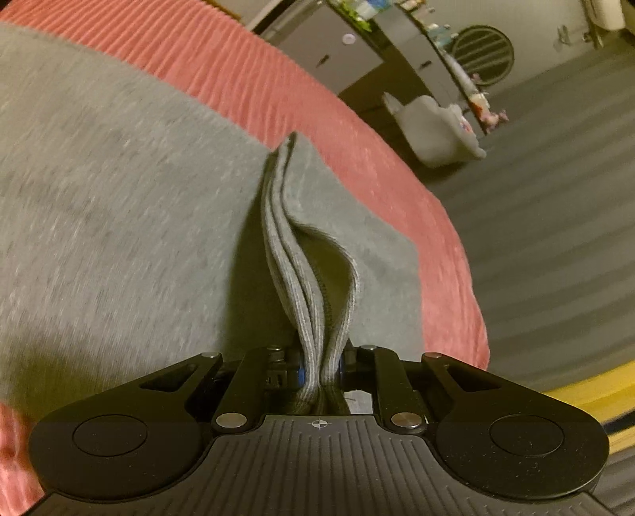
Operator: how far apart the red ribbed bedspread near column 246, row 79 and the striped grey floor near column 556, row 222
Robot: They're about 54.5 inches apart.
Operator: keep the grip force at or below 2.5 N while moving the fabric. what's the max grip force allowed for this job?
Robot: 2.5 N
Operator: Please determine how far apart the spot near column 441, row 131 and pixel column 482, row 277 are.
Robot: 27.6 inches or so.
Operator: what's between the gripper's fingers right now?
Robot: a pinched-up bit of grey fabric
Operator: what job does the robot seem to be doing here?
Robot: it seems to be handling or folding a piece of clothing or fabric laid out on a bed.
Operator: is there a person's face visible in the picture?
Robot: no, there's no face in view.
